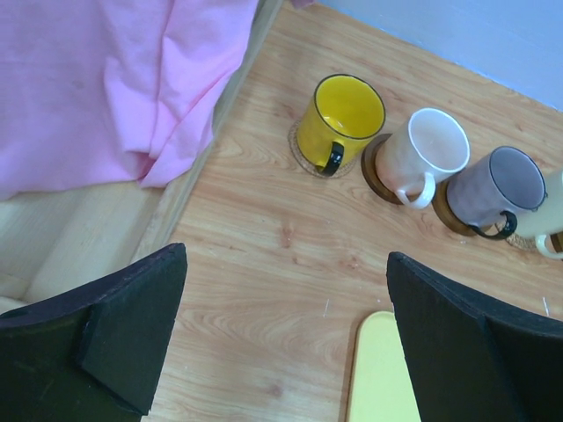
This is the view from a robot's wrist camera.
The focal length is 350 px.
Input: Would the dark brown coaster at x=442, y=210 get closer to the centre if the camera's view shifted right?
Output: yes
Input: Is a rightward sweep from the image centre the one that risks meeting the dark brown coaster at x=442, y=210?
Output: yes
